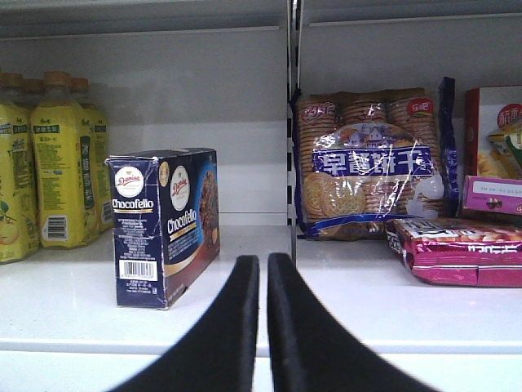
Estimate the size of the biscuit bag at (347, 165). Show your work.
True size ≈ 17.3 cm
Endpoints: (296, 168), (440, 161)
Size in pixels = √((440 − 296)² + (168 − 161)²) = 144 px
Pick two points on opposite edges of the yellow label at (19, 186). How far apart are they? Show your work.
True size ≈ 16.9 cm
Endpoints: (19, 108), (19, 259)
Size in pixels = 259 − 108 = 151 px
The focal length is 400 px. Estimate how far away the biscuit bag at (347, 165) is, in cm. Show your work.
Depth = focal length × true size / size in pixels = 400 × 17.3 / 144 = 48.1 cm
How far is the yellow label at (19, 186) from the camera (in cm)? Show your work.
Depth = focal length × true size / size in pixels = 400 × 16.9 / 151 = 44.8 cm
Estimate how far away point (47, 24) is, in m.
0.53
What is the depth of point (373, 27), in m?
0.54
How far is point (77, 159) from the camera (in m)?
0.49
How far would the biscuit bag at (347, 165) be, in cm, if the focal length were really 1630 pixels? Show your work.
Depth = focal length × true size / size in pixels = 1630 × 17.3 / 144 = 195.8 cm
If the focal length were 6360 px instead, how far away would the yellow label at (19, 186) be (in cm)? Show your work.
Depth = focal length × true size / size in pixels = 6360 × 16.9 / 151 = 711.8 cm
